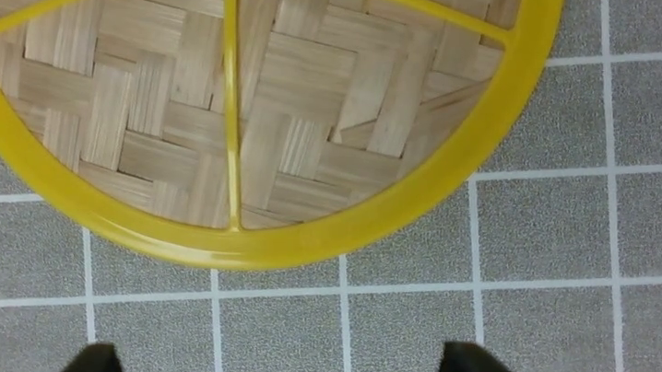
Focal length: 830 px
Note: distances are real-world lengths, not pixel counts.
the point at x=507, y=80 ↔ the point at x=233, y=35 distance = 3.7 inches
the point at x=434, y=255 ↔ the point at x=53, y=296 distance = 5.6 inches
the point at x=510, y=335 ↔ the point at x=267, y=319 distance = 3.4 inches
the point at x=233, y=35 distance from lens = 10.6 inches
